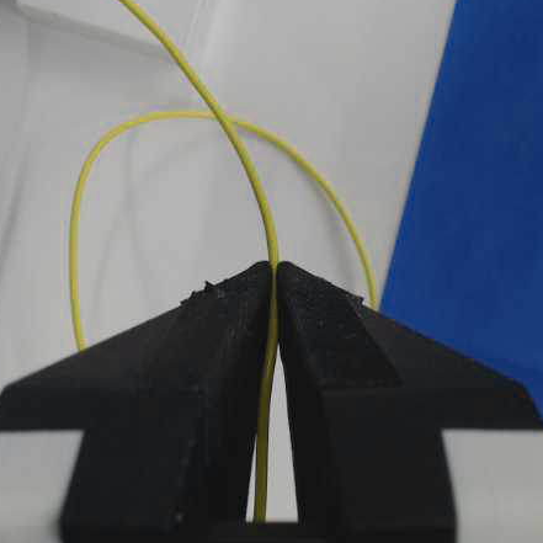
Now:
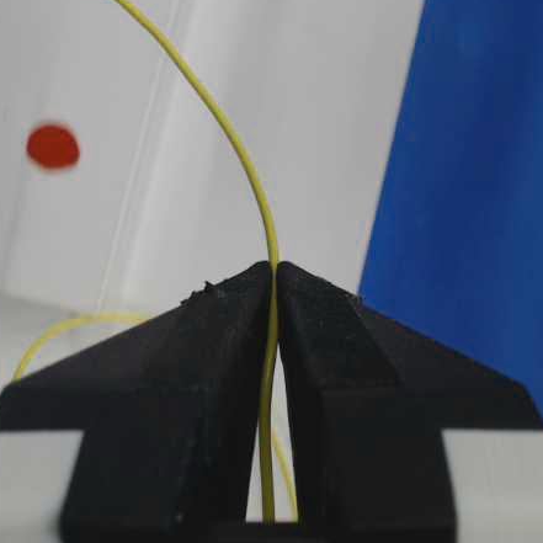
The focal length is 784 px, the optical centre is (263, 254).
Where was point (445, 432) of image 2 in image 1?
on the gripper
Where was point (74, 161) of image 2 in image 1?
out of view
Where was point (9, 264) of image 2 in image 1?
[98, 1]
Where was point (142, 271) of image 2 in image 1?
[222, 35]
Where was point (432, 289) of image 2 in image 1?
[506, 75]
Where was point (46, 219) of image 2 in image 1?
out of view
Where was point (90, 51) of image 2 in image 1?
out of view
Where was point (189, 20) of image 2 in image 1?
out of view
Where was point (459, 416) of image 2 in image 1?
on the gripper
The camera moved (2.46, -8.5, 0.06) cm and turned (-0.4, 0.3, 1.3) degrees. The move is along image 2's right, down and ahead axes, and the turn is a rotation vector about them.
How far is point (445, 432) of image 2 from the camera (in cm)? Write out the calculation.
In image 1: it moves with the camera, so can't triangulate
Depth ≈ 7.2 cm
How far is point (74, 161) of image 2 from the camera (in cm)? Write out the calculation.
In image 1: out of view, so can't triangulate
Depth ≈ 25.2 cm
